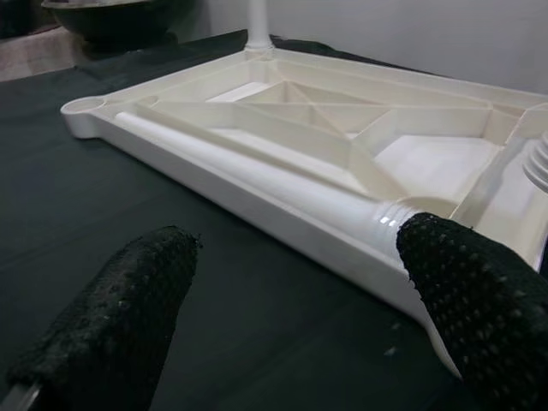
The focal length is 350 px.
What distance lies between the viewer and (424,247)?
88 millimetres

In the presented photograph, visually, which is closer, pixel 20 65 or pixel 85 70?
pixel 85 70

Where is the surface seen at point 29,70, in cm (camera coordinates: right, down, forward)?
(-71.6, -38.9, 100.2)

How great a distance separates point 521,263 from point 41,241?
358 millimetres

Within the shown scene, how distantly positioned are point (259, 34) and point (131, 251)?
61.2 centimetres

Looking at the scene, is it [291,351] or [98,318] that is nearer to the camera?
[98,318]

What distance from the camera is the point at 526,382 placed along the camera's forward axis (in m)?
0.06

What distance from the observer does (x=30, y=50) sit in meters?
0.99

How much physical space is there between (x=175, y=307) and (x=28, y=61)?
4.013ft

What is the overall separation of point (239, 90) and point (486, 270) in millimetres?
533

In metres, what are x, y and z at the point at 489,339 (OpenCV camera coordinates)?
(0.039, 0.025, 0.063)

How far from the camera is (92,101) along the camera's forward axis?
1.520 ft

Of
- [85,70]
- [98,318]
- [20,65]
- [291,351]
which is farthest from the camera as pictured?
[20,65]

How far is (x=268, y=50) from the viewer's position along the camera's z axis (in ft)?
2.01

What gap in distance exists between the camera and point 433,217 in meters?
0.09

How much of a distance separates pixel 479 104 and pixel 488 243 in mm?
372

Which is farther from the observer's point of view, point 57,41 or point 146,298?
point 57,41

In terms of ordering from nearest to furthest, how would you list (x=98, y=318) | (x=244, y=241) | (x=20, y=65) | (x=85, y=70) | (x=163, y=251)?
(x=98, y=318) < (x=163, y=251) < (x=244, y=241) < (x=85, y=70) < (x=20, y=65)

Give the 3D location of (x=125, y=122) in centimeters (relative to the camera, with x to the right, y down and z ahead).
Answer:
(-17.9, -9.8, 41.0)

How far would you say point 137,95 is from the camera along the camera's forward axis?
46.5 cm

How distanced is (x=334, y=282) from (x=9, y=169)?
1.345 ft

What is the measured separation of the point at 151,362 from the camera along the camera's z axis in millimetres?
68

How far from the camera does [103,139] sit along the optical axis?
0.45 m
